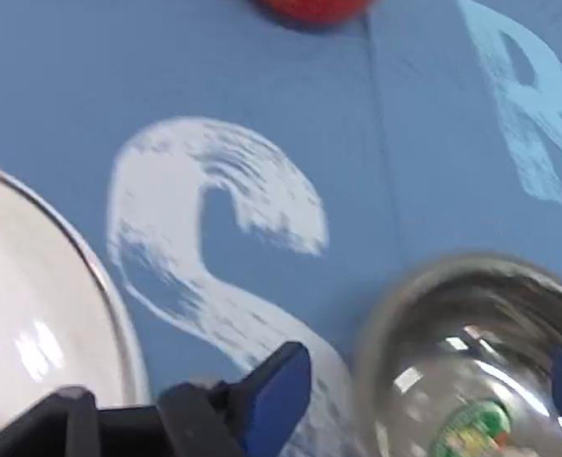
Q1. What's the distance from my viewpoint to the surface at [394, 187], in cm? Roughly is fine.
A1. It's about 33 cm away.

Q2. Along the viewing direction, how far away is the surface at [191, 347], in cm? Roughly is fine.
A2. It's about 24 cm away.

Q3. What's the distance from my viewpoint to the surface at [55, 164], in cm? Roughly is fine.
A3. It's 27 cm away.

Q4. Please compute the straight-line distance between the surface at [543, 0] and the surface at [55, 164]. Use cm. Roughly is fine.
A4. Around 47 cm, point to point.

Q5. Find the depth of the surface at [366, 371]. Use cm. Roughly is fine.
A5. Its depth is about 21 cm.

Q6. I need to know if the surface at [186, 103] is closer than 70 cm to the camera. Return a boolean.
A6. True

